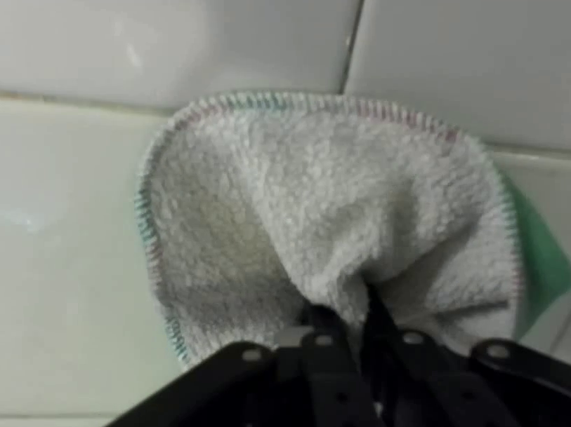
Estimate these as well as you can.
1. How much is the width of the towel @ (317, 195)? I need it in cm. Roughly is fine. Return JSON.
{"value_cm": 6}
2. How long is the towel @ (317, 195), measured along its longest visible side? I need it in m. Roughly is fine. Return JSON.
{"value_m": 0.12}
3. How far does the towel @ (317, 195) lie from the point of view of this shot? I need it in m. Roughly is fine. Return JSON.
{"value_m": 0.15}
